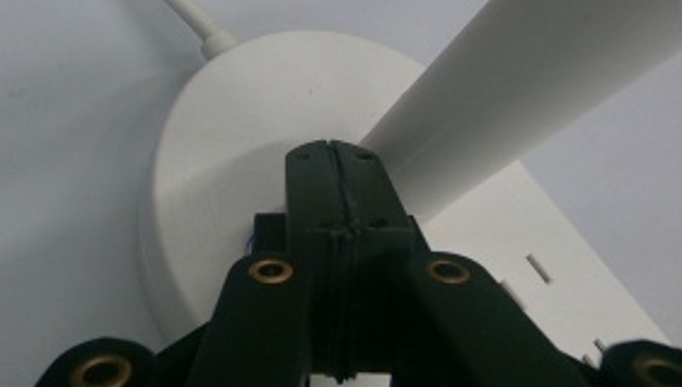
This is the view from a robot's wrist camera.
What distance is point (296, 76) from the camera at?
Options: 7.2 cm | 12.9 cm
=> 12.9 cm
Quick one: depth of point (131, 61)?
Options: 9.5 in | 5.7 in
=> 5.7 in
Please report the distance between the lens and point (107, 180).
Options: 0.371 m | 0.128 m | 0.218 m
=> 0.128 m
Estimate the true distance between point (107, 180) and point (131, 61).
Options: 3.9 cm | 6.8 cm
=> 3.9 cm
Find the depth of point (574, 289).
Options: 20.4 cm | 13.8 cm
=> 13.8 cm
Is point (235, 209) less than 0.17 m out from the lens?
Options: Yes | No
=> Yes
